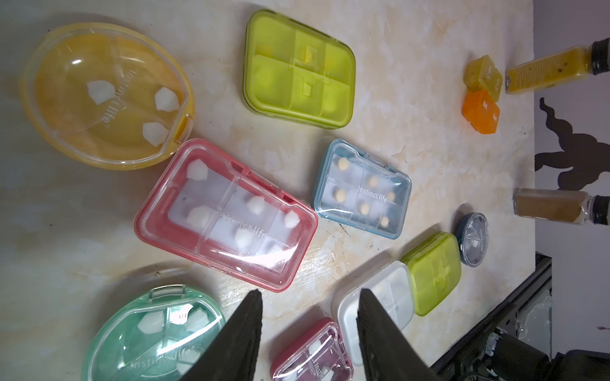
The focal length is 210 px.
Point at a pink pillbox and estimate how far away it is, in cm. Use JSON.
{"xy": [227, 214], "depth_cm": 14.9}
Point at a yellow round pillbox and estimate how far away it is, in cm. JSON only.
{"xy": [105, 95], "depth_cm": 12.4}
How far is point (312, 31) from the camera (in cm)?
17.4
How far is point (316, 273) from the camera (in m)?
0.21
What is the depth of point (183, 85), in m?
0.14
